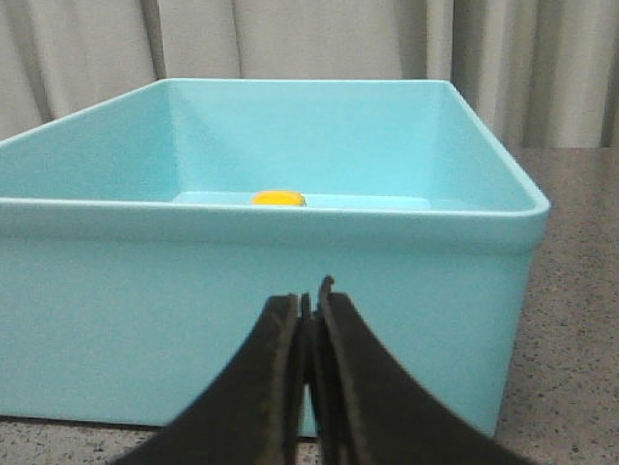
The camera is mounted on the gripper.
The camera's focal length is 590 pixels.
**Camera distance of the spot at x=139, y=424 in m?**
0.247 meters.

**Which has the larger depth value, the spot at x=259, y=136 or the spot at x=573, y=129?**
The spot at x=573, y=129.

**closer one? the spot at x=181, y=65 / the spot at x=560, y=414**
The spot at x=560, y=414.

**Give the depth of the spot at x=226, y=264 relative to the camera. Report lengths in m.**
0.208 meters.

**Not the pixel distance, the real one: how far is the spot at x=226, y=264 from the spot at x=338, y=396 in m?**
0.126 meters.

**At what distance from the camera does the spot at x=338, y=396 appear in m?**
0.087 meters.

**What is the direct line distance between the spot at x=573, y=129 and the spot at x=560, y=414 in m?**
0.503 meters.

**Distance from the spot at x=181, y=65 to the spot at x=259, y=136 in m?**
0.196 meters.

